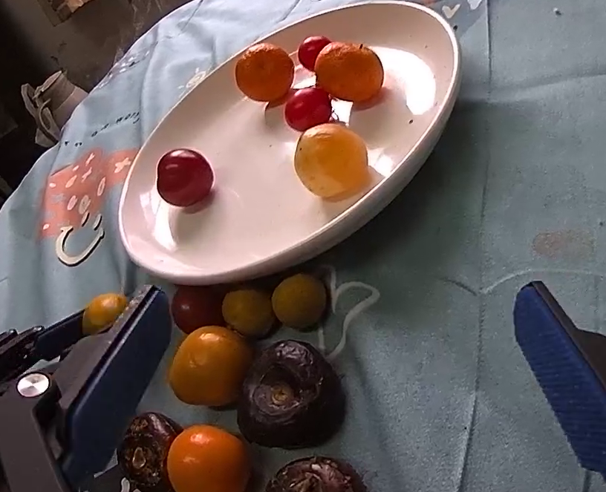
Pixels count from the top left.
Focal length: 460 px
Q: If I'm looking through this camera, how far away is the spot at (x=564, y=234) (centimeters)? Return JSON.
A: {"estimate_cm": 16.6}
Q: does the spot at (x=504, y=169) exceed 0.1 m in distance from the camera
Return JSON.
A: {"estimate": true}
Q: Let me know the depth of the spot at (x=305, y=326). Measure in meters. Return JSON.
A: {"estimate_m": 0.213}
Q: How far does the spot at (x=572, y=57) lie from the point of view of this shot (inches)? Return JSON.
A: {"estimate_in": 8.1}
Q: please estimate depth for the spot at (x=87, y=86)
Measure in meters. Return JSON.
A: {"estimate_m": 1.482}
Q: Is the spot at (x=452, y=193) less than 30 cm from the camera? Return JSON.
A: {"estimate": true}
